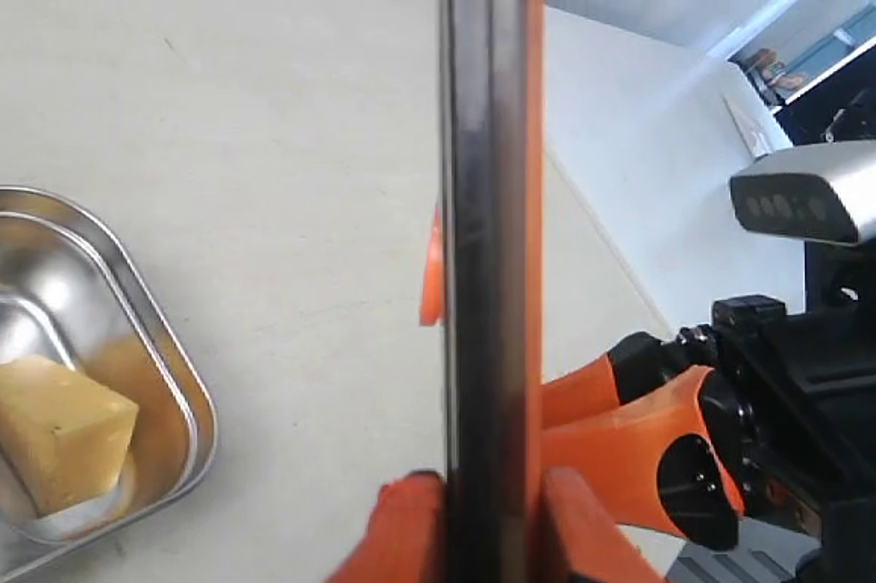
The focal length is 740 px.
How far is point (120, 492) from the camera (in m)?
0.33
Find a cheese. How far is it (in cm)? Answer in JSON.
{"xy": [65, 424], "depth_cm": 29.4}
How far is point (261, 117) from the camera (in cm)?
57.3
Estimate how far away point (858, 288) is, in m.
0.25
